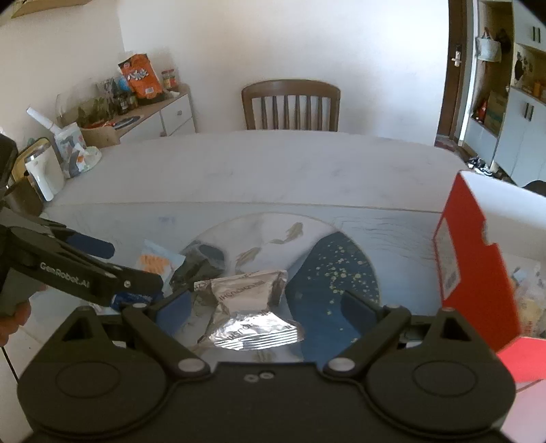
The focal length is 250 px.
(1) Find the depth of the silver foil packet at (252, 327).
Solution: 203 millimetres
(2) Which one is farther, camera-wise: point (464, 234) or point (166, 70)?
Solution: point (166, 70)
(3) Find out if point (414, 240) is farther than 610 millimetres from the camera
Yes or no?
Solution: no
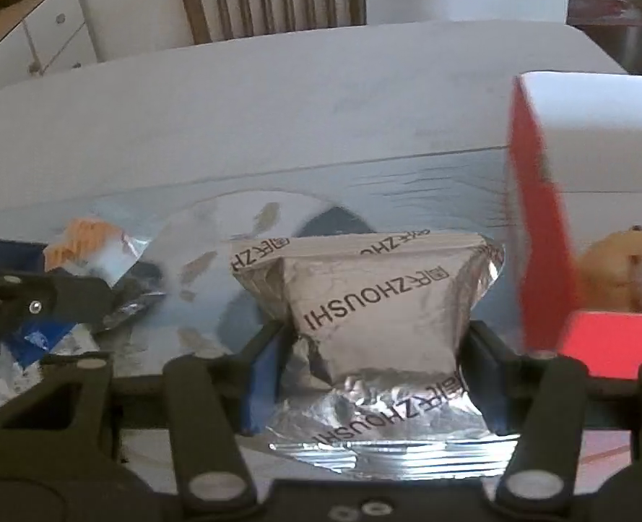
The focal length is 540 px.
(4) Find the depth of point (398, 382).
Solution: 128 millimetres
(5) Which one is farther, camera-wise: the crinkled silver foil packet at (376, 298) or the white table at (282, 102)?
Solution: the white table
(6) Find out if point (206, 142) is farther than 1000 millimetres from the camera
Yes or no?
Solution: no
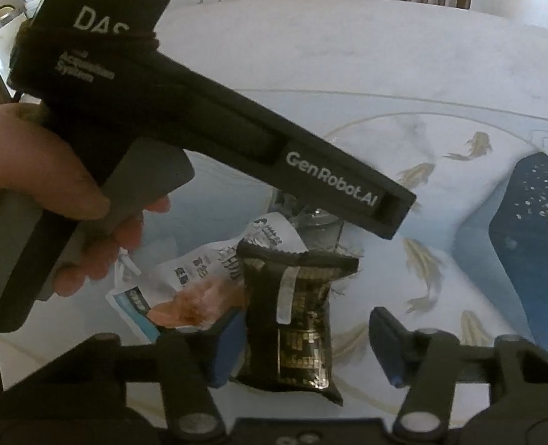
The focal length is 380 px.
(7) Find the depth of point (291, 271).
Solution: 156 millimetres
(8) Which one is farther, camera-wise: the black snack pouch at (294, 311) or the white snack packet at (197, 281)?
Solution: the white snack packet
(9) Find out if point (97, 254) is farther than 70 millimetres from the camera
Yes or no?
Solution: yes
